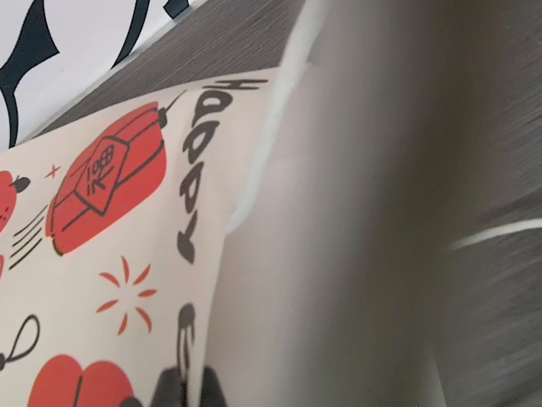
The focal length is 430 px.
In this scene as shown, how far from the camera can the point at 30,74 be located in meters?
0.356

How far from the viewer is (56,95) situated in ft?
1.271

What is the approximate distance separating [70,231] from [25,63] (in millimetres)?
293

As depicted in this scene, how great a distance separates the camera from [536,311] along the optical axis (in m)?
0.217

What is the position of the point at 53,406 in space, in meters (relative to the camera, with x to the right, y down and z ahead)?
(-0.061, 0.053, 0.116)

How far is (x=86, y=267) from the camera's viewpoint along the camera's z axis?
12.5 cm

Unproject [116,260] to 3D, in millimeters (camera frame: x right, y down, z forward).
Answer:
(-45, 15, 119)

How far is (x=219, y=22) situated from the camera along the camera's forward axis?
1.078 feet

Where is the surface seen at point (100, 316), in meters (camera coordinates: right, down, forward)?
(-0.048, 0.029, 0.116)

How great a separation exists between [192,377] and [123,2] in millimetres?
342

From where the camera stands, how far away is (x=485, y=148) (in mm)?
241

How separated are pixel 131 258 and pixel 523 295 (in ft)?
0.594

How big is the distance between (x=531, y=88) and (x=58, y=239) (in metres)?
0.235

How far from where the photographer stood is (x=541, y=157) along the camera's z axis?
0.232 m

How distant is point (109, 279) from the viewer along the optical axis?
0.118 m

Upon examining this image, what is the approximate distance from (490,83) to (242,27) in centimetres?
16.7

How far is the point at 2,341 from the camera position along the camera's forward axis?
5.54 inches
